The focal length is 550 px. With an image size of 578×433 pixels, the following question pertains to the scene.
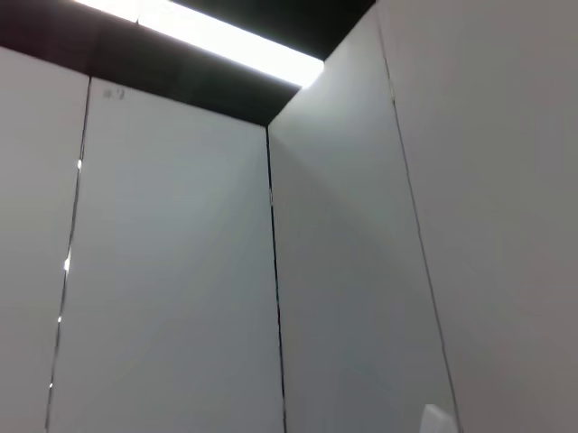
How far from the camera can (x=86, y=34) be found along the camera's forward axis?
122.60 inches

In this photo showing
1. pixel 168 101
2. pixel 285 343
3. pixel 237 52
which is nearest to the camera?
pixel 285 343

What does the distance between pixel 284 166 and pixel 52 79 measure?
19.14 inches

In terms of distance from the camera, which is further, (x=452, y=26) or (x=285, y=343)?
(x=285, y=343)

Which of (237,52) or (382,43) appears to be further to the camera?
(237,52)

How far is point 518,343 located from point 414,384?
0.572ft

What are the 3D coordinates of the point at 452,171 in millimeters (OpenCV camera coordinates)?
(218, -64, 758)

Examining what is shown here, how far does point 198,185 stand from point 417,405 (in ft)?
2.047

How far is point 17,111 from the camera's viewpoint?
99.0cm

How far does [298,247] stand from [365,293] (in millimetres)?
236

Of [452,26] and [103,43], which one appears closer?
[452,26]

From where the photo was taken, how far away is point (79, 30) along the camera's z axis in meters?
3.081

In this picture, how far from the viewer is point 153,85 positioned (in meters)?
3.521

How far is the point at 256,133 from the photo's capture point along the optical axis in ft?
4.234

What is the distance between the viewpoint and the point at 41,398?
2.657 ft

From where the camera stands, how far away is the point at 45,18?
2980 millimetres

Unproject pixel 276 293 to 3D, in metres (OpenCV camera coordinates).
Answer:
(-0.037, 0.154, 1.109)

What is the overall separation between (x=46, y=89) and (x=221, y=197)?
386 mm

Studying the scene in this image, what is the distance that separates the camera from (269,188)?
1.229 m

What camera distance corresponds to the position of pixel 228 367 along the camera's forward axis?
98.0 cm

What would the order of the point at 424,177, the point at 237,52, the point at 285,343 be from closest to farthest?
the point at 424,177
the point at 285,343
the point at 237,52

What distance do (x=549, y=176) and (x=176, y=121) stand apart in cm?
79.0

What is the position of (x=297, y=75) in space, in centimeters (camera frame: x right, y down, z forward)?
(1.3, -81.6, 313.3)
